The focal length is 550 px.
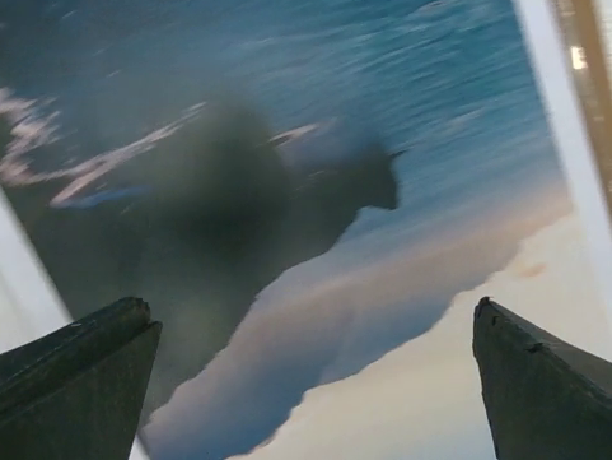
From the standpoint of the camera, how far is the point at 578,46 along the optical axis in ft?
0.948

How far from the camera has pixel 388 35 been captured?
0.274 metres

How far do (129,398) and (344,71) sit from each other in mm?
194

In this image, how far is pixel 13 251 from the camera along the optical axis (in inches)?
10.56

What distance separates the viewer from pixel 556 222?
30.2cm

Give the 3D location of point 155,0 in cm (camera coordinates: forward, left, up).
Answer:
(25.8, 6.8, 10.5)

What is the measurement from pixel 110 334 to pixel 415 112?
0.207 m

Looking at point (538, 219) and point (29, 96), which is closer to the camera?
point (29, 96)

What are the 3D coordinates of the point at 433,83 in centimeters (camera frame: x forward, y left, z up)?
(28.0, -6.5, 7.4)

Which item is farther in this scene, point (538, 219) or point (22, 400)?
point (538, 219)

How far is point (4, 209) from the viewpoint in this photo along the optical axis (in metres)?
0.265

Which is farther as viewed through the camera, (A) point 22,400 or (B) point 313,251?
(B) point 313,251

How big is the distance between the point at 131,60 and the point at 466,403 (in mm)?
254

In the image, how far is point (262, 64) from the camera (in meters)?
0.268

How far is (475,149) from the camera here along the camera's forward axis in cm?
28.9

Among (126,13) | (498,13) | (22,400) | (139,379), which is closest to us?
(22,400)

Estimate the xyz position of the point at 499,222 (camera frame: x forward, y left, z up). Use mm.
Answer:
(297, -106, 4)

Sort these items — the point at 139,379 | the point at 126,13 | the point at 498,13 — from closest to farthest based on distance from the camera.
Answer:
the point at 139,379 → the point at 126,13 → the point at 498,13

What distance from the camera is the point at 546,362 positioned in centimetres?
9.5

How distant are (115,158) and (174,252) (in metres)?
0.053

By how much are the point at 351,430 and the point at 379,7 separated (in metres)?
0.224

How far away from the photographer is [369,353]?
0.298 metres

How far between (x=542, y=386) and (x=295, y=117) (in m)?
0.202
